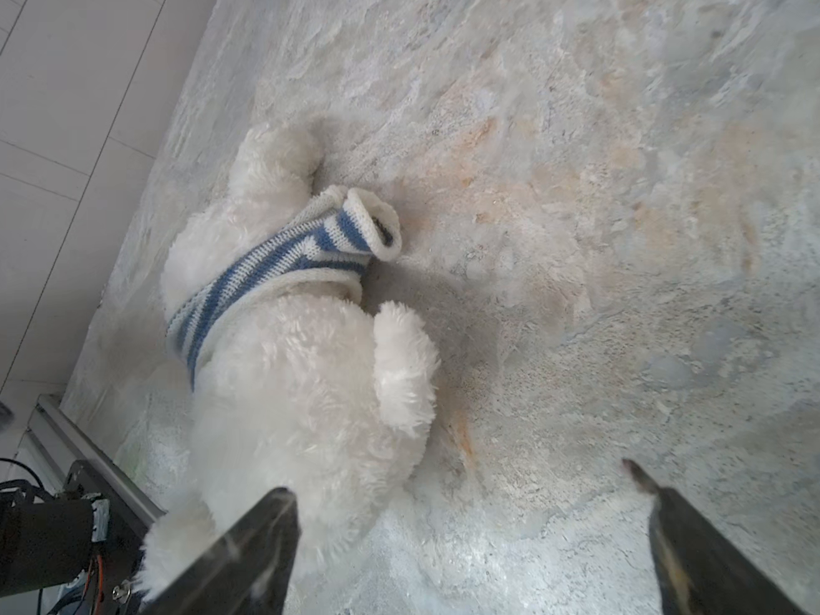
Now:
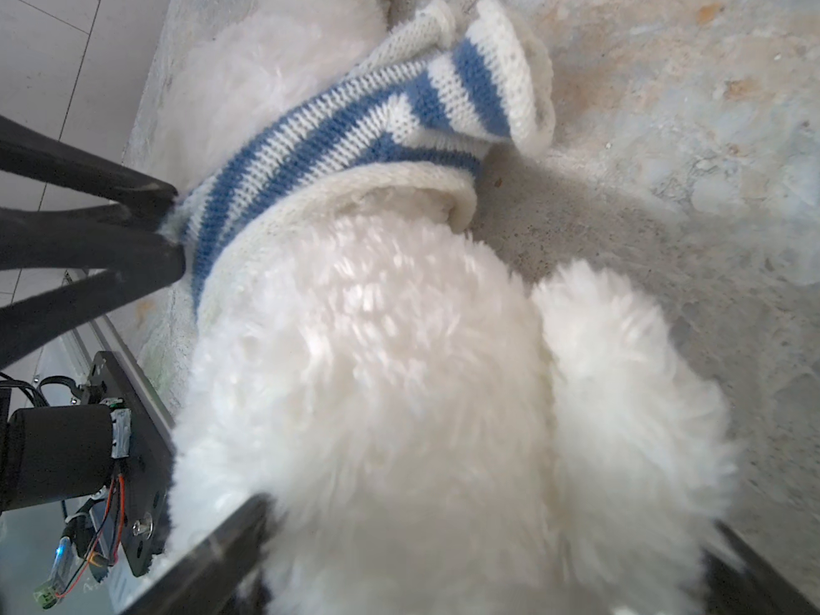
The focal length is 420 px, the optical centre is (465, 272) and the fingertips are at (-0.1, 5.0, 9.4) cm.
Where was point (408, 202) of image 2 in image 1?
[318, 289]
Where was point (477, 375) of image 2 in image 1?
[341, 351]
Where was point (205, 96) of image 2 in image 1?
[201, 245]
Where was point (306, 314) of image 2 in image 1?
[264, 336]
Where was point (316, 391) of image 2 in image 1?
[270, 365]
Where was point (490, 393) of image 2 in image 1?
[348, 358]
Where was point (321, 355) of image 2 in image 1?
[271, 350]
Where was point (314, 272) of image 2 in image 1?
[267, 321]
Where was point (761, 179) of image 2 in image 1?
[492, 259]
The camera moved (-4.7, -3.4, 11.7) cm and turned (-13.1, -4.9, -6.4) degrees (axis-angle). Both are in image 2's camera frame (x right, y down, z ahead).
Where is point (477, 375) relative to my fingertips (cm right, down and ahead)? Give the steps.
Match in image 1: (341, 351)
Lens distortion: small
With the camera's turn undone = (341, 351) rotated by (13.1, 4.9, 6.4) degrees = (378, 242)
Shift in y = 242 - 375 = -133 px
Pixels from centre = 242 - 272 = -30 px
Depth = (focal length * move down - pixels from centre * move ahead) / shift = (420 * (-3.4) - (-30) * 11.7) / (-133) = (-1428 - (-351)) / (-133) = -1077 / (-133) = 8.1 cm
Right of the camera ~ 0.2 cm
Down from the camera ~ 1.8 cm
Offset = (right, down, depth) - fingertips = (0.2, 1.8, 8.1) - (-0.1, 5.0, 9.4) = (0.3, -3.2, -1.3) cm
Between the fingers? no
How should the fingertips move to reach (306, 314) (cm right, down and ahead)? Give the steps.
Match in image 1: (264, 336)
Lens distortion: small
With the camera's turn undone = (264, 336) rotated by (13.1, 4.9, 6.4) degrees = (307, 219)
Shift in y = 219 - 314 = -95 px
Pixels from centre = 219 - 272 = -53 px
Depth = (focal length * move down - pixels from centre * move ahead) / shift = (420 * (-3.4) - (-53) * 11.7) / (-95) = (-1428 - (-620.1)) / (-95) = -807.9 / (-95) = 8.5 cm
Right of the camera = (x - centre x) * depth / focal length = (306 - 465) * 8.5 / 420 = -3.2 cm
Down from the camera = (y - centre y) * depth / focal length = (314 - 272) * 8.5 / 420 = 0.8 cm
Offset = (right, down, depth) - fingertips = (-3.2, 0.8, 8.5) - (-0.1, 5.0, 9.4) = (-3.1, -4.2, -0.9) cm
Between the fingers? no
